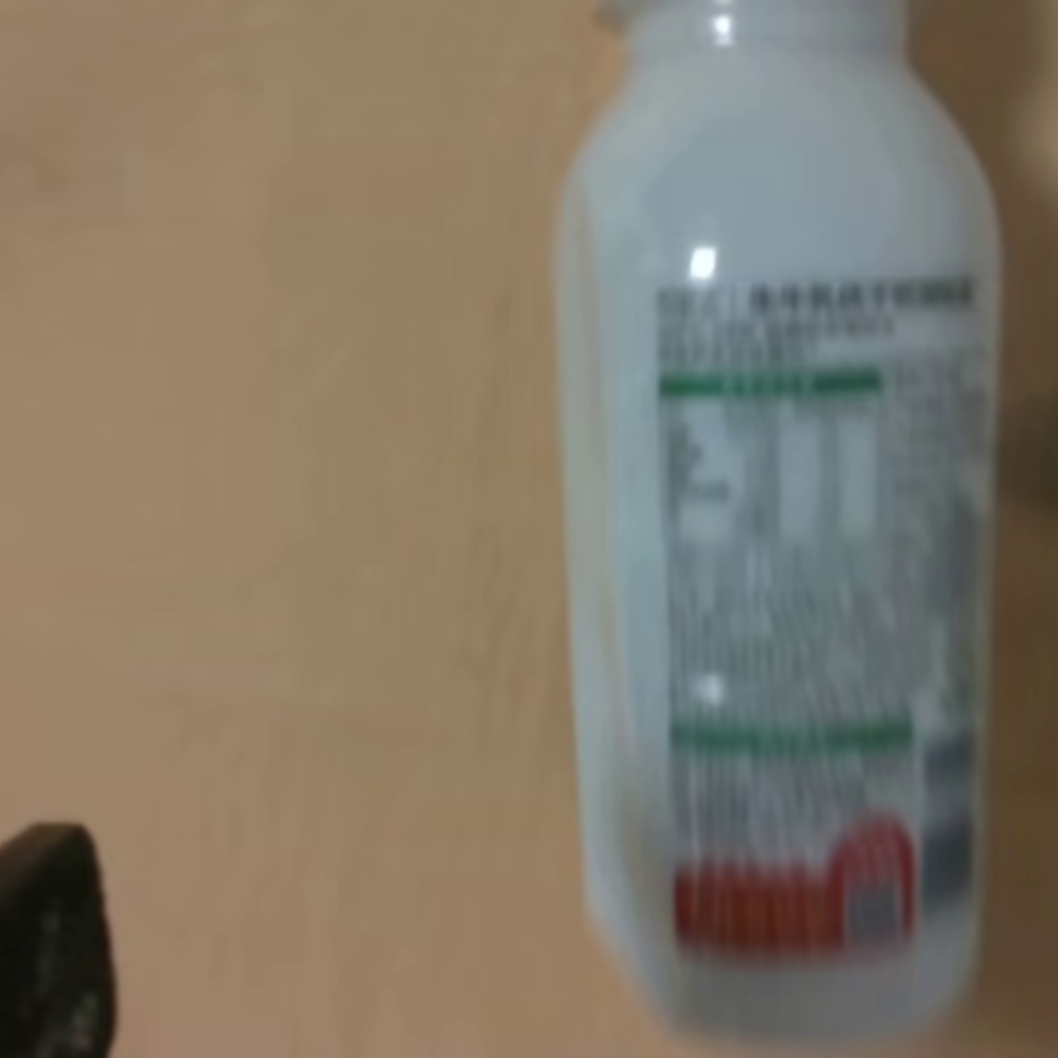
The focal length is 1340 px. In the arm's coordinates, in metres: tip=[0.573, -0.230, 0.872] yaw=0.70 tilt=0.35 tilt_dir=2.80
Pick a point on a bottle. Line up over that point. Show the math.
Bottle: pixel (779, 230)
Going straight down, the gripper lands at: (646, 721)
Offset right in the image ≈ 0.015 m
Offset up in the image ≈ 0.062 m
Image right, in the arm's axes = (cos(yaw), sin(yaw)) = (cos(0.70), sin(0.70)) = (0.765, 0.644)
Image up, in the arm's axes = (-sin(yaw), cos(yaw)) = (-0.644, 0.765)
Move = offset right · image right + offset up · image up = 0.015 · (0.765, 0.644) + 0.062 · (-0.644, 0.765) = (-0.028, 0.057) m
New position = tip + move = (0.573, -0.230) + (-0.028, 0.057) = (0.545, -0.173) m
Distance to move = √((-0.028)² + 0.057²) = 0.064 m
Lined up before the move (within 0.02 m)? 0.064 ≥ 0.02, so no
